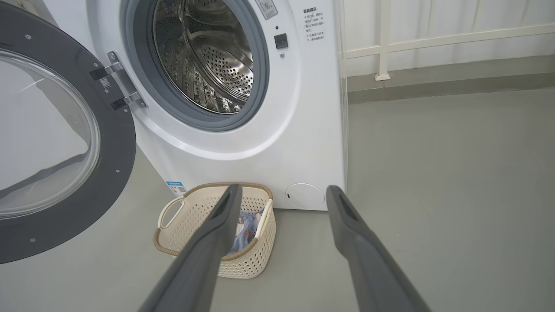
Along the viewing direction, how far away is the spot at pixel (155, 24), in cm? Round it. 48 cm
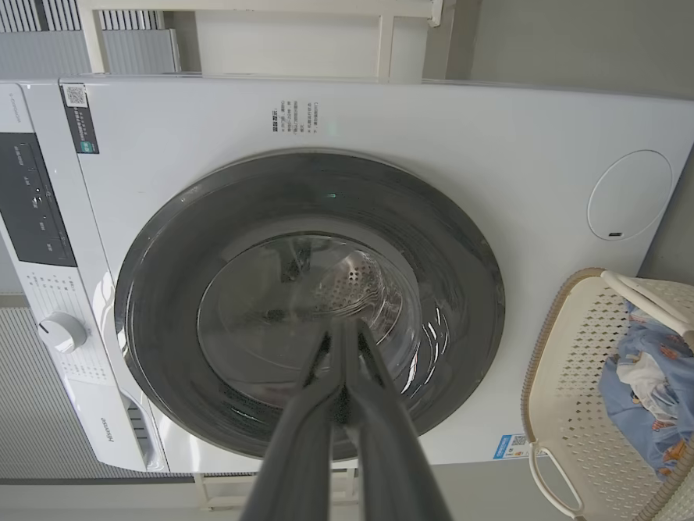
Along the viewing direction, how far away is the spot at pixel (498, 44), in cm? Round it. 86 cm
